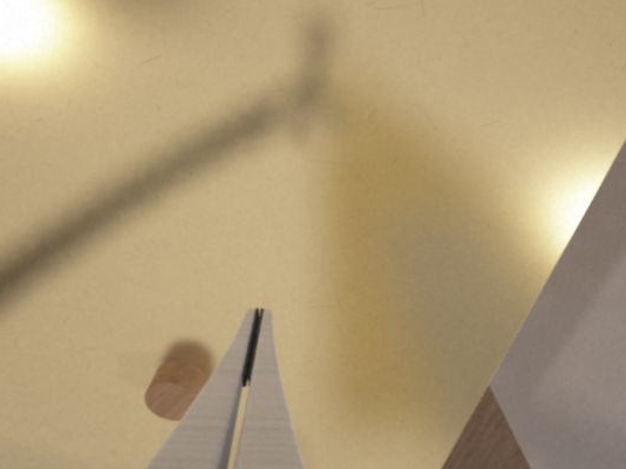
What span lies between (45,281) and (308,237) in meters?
0.186

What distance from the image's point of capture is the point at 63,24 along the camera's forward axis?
0.597 feet

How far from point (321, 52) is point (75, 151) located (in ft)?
0.495

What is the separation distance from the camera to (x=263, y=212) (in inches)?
9.00

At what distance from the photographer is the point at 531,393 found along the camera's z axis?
639 mm

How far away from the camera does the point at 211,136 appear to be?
0.680 ft

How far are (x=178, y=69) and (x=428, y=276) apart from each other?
7.60 inches

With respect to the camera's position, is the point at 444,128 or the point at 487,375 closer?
the point at 444,128

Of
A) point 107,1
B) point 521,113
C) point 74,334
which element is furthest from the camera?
point 74,334

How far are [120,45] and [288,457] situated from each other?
0.203 m

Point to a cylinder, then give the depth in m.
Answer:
(174, 388), 0.269 m

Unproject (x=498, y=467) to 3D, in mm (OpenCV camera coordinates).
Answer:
(652, 816, 1352)

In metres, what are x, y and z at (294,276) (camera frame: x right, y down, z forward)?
(-0.012, 0.028, 0.250)

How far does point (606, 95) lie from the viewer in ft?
0.643

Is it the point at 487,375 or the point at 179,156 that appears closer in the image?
the point at 179,156

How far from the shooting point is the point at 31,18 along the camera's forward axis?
7.12 inches

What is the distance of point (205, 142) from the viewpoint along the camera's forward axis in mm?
209

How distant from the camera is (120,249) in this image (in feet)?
0.793
